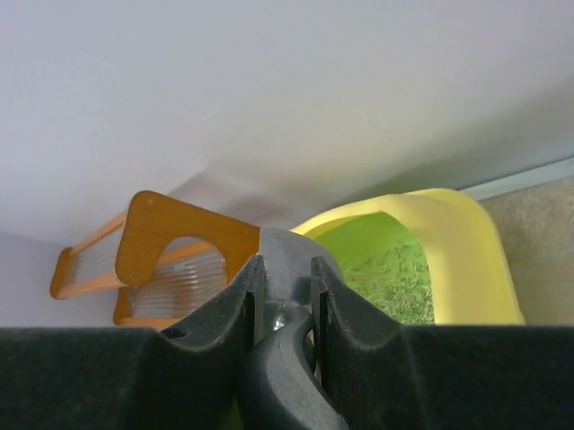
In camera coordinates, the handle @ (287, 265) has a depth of 14.8 cm.
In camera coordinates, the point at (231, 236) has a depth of 47.7 cm.
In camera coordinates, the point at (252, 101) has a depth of 33.3 cm.
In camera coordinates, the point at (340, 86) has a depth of 30.4 cm.
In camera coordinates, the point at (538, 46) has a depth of 24.9 cm.
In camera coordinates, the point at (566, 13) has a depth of 22.4 cm.
